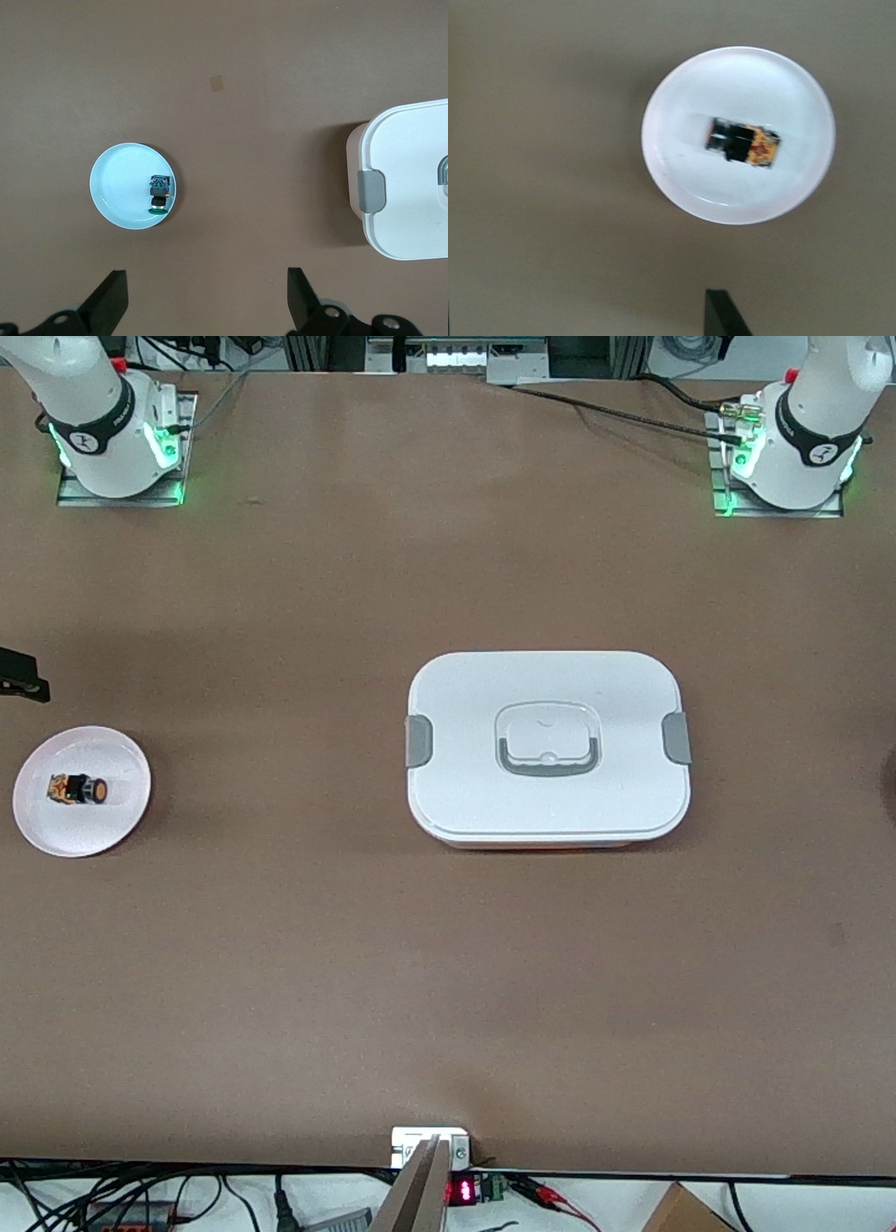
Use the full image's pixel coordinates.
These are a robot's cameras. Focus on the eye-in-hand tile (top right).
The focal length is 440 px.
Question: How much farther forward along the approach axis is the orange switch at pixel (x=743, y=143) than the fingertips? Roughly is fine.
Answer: 26 cm

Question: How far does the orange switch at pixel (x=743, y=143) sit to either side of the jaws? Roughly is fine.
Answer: 14 cm to the right

